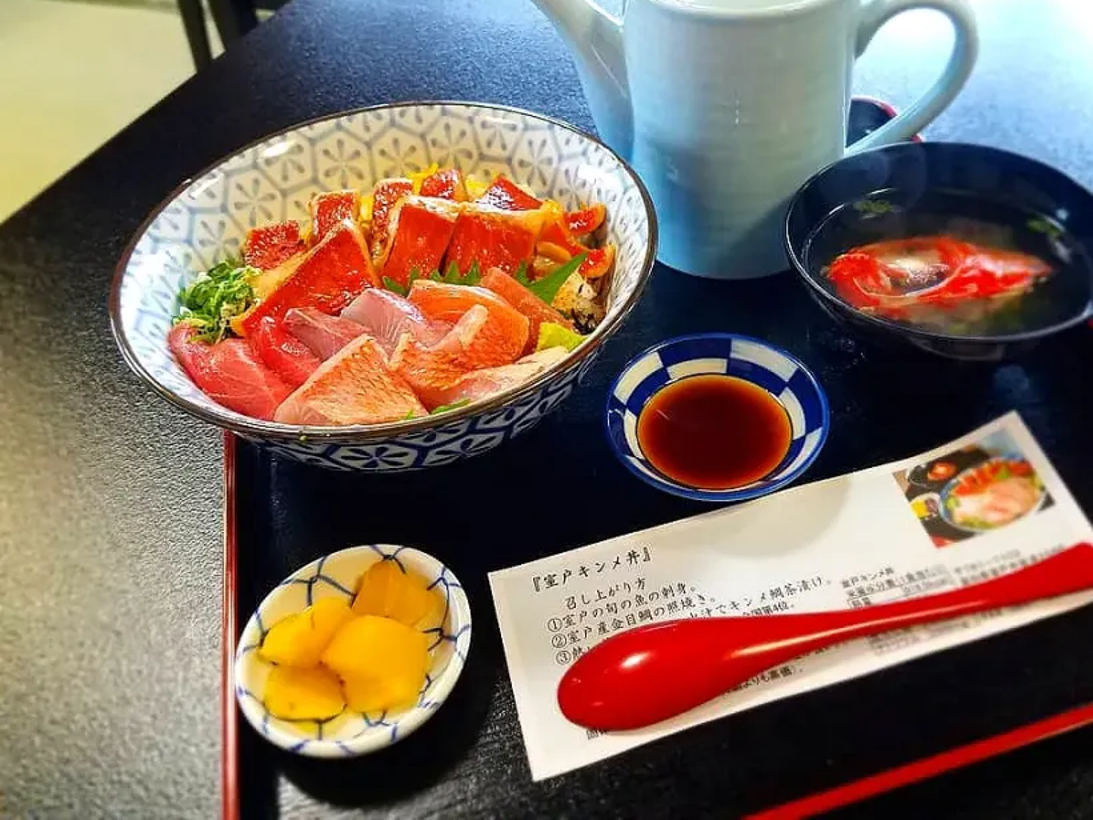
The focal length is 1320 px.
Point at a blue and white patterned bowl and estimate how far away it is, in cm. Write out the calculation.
Pixel: (363, 163)
Opposite edges: (111, 307), (651, 207)
Span in the image = sqrt((651 - 111)**2 + (307 - 207)**2) = 549 px
Physical span ~ 21.3 cm
Distance = focal length * physical span / span in the image = 1320 * 21.3 / 549 = 51.2 cm
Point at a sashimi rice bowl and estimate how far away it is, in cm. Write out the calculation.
Pixel: (387, 284)
Opposite edges: (115, 332), (655, 232)
Span in the image = sqrt((655 - 115)**2 + (332 - 232)**2) = 549 px
Physical span ~ 20.5 cm
Distance = focal length * physical span / span in the image = 1320 * 20.5 / 549 = 49.3 cm
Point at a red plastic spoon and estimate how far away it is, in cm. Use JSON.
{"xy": [775, 640], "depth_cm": 40.7}
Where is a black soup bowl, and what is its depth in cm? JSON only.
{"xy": [963, 219], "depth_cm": 52.4}
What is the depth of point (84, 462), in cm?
47.5
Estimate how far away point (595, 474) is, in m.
0.46
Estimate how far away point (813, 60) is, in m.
0.47
